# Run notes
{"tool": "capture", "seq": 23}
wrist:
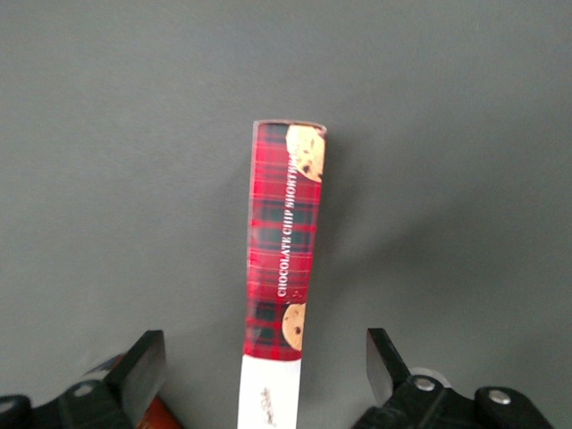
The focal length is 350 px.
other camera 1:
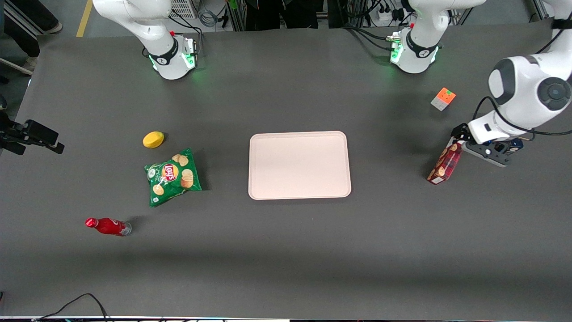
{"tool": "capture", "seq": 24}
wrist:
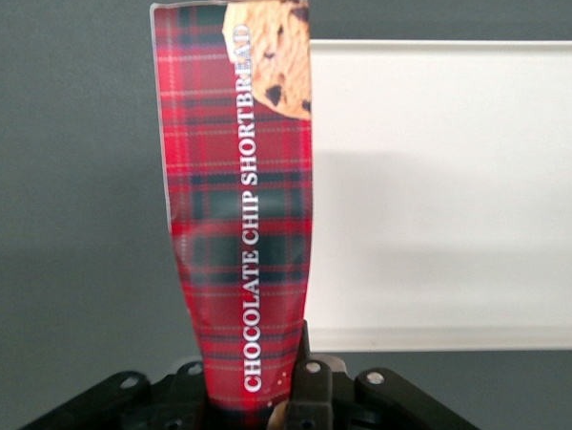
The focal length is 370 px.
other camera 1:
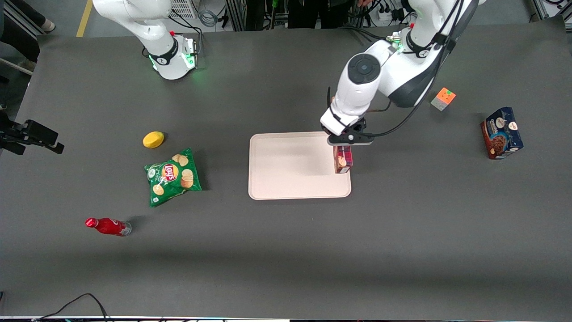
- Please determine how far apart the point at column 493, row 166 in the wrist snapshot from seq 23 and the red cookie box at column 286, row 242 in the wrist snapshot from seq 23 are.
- Approx. 19.1 centimetres.
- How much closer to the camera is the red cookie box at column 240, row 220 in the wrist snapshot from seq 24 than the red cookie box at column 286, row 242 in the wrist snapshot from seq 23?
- 10.4 centimetres.
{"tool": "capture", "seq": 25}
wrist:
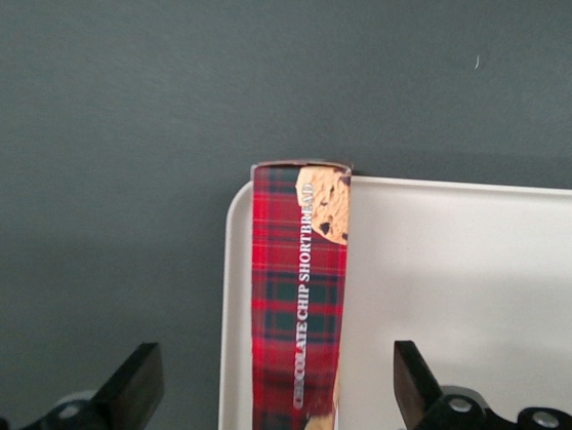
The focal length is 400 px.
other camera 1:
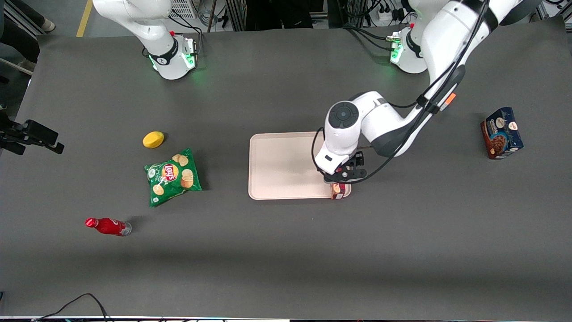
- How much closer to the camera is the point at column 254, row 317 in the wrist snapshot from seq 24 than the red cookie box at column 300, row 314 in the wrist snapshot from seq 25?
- 4.9 centimetres.
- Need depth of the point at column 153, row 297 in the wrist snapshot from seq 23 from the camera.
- Approx. 30.1 centimetres.
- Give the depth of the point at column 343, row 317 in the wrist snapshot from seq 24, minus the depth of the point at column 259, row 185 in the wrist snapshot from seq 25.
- 20.1 centimetres.
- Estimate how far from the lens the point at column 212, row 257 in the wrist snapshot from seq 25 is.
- Approx. 25.4 centimetres.
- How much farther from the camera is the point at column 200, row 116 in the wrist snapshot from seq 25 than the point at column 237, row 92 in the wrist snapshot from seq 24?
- 15.5 centimetres.
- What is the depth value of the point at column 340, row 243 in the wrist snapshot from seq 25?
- Approx. 14.9 centimetres.
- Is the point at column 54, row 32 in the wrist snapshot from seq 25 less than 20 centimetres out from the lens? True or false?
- False.
